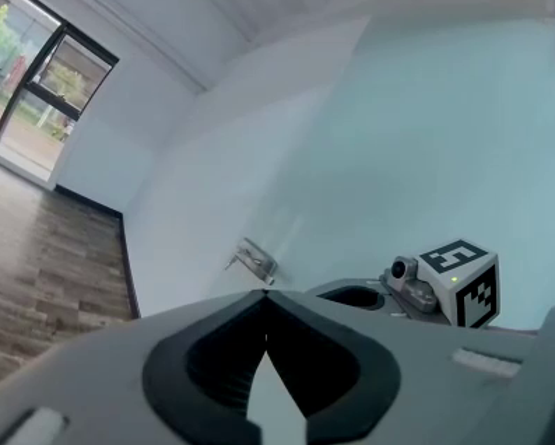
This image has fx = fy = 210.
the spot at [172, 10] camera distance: 1536 mm
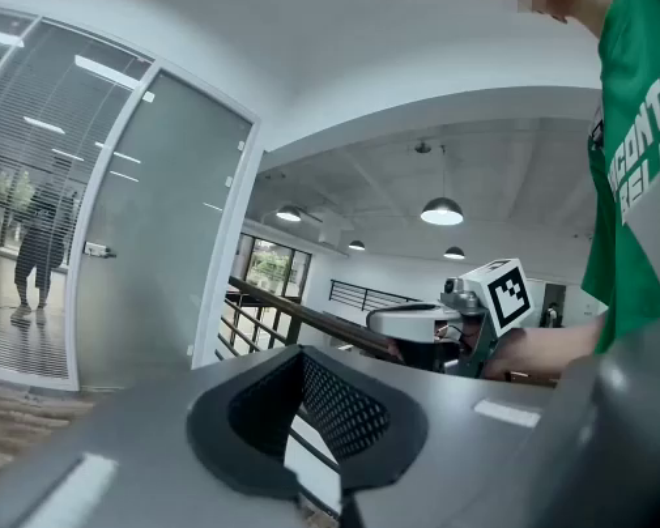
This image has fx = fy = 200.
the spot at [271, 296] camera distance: 1247 mm
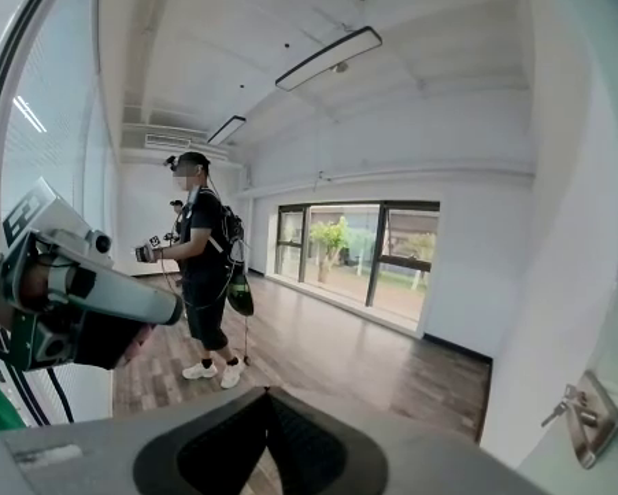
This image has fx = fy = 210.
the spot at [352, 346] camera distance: 2132 mm
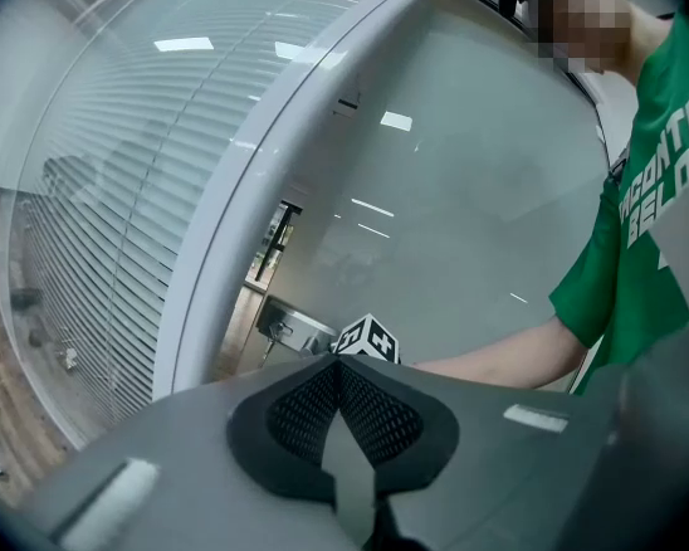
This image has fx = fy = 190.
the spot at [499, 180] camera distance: 244 mm
